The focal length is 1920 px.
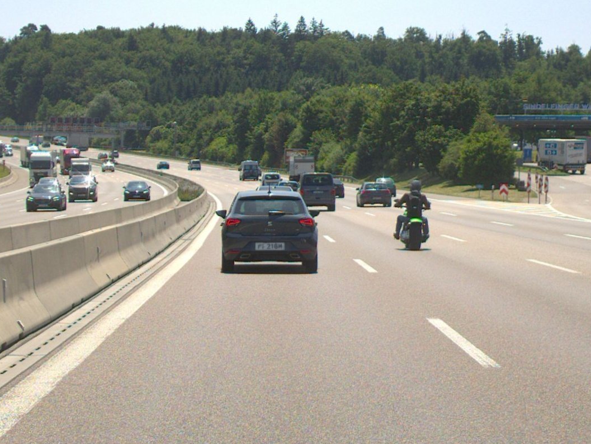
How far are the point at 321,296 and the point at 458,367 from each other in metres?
11.4

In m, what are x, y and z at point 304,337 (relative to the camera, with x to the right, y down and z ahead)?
(0.10, 1.21, 20.23)

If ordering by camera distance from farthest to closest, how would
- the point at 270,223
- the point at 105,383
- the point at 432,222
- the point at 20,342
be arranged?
the point at 432,222 > the point at 270,223 > the point at 20,342 > the point at 105,383

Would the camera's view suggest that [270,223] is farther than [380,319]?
Yes

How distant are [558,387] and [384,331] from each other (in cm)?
596

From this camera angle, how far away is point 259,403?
14114 mm

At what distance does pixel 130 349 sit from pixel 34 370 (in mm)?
2170

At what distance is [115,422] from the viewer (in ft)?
42.6

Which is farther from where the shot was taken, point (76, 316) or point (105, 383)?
point (76, 316)

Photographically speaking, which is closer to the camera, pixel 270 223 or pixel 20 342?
pixel 20 342

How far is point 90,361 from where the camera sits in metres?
17.4

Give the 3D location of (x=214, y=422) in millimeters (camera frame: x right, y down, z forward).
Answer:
(-548, 1342, 12923)

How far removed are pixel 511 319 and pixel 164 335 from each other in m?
4.88

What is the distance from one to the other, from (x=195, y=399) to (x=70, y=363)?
10.5 feet

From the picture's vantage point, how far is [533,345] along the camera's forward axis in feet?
63.6

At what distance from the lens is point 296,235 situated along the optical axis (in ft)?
105

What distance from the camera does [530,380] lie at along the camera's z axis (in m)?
15.9

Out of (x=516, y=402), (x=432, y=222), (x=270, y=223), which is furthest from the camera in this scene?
(x=432, y=222)

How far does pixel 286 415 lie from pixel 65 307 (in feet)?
28.5

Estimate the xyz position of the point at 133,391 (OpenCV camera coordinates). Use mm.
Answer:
(-1268, 1310, 14969)

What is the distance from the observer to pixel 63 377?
16.1 meters

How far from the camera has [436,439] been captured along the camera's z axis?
1207 centimetres

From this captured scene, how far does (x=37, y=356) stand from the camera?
18099mm
